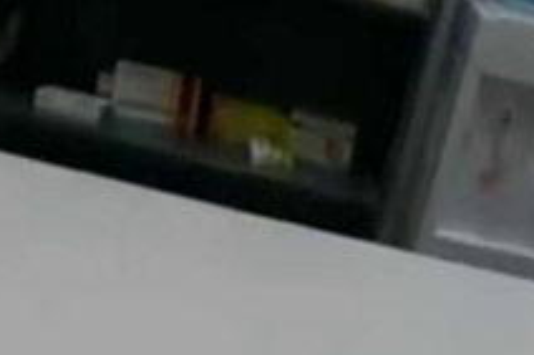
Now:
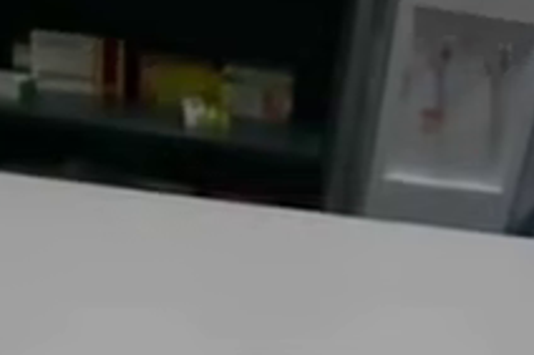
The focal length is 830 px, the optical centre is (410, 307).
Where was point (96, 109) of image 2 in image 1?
[169, 138]
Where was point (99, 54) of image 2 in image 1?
[177, 88]
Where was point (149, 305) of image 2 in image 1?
[229, 307]
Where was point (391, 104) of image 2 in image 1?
[448, 163]
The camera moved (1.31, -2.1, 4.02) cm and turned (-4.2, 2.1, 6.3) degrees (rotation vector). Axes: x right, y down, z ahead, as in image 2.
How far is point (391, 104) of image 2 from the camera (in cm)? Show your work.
In image 1: (448, 163)
Lens distortion: small
Corrected for the turn = (448, 163) rotated by (4.2, -2.1, -6.3) degrees = (398, 98)
Parallax in x = 398 - 391 = 7 px, too small to triangulate
Depth by eye: about 152.0 cm
